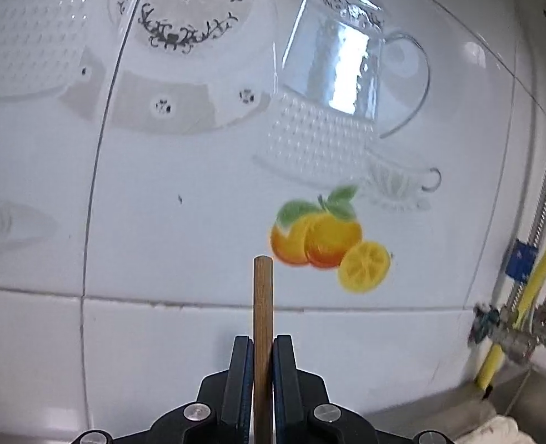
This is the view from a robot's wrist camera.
Looking at this photo, what's the depth of pixel (424, 230), in cm? No need to be exact. Just the number.
25

How far away from the viewer does pixel (136, 89) sit, in cm? No need to be exact. Just the number.
15

quick q: pixel (67, 63) farther from cam than pixel (273, 164)? Reply YES or NO.
NO

